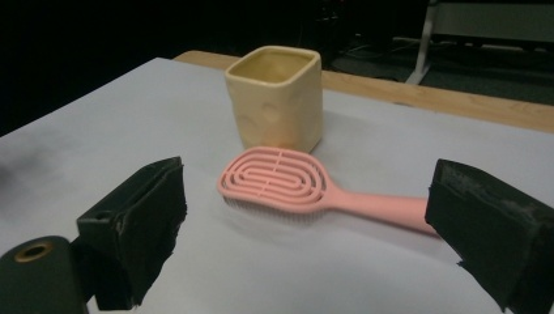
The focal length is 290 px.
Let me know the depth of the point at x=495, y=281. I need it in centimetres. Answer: 6.8 cm
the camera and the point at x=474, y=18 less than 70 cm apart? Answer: no
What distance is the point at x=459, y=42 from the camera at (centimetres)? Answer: 183.1 cm
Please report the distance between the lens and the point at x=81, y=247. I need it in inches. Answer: 2.4 in
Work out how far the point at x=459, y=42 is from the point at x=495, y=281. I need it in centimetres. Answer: 223.4 cm
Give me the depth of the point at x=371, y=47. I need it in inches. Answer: 76.4 in
